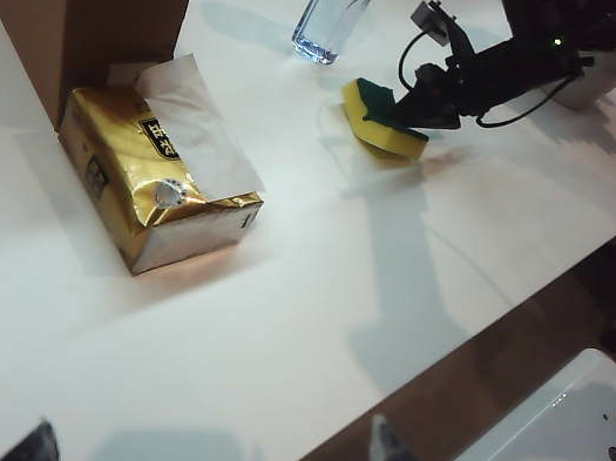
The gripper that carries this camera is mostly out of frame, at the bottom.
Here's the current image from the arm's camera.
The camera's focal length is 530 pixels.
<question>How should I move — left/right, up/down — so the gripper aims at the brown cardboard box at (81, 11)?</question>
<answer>Left by 11.5 centimetres, up by 3.5 centimetres</answer>
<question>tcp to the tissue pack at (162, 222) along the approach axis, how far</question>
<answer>Approx. 24.5 centimetres</answer>
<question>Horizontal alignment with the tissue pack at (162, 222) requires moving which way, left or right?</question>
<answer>Left</answer>
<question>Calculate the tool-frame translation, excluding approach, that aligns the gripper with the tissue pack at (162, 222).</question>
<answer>Left by 6.1 centimetres, down by 8.6 centimetres</answer>
